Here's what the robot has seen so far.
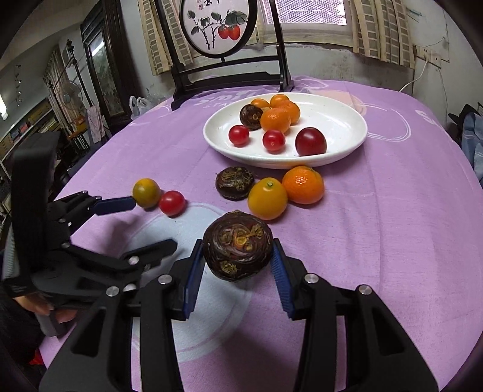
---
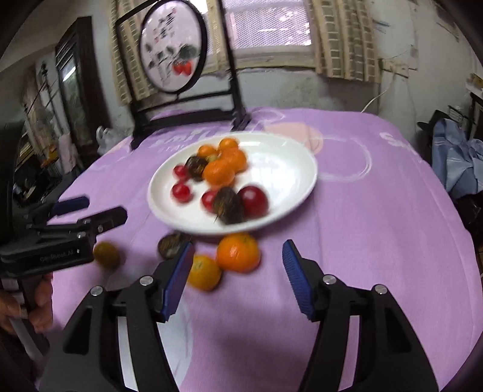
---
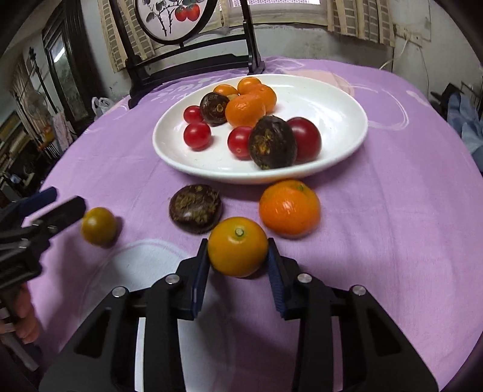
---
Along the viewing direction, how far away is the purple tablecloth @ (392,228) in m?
0.11 metres
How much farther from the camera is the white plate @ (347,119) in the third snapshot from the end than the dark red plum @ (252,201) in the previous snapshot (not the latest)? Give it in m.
0.05 metres
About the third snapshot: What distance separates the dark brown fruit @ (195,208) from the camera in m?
0.13 metres
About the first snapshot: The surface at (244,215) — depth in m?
0.12 metres
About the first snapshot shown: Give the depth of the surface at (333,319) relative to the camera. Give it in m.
0.05 metres
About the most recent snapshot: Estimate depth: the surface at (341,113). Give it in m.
0.19 metres
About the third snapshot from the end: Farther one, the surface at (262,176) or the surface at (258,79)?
the surface at (258,79)
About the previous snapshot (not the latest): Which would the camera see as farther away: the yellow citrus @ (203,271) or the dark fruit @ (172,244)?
the dark fruit
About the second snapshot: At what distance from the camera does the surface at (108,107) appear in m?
1.21 metres
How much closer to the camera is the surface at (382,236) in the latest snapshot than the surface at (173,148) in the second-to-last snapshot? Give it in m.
0.31 metres
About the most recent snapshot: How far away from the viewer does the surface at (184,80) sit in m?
0.41 metres
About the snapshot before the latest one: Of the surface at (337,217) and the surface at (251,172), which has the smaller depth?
the surface at (337,217)
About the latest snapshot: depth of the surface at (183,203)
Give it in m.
0.14 metres
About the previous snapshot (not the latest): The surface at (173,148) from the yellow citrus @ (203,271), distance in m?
0.35 metres
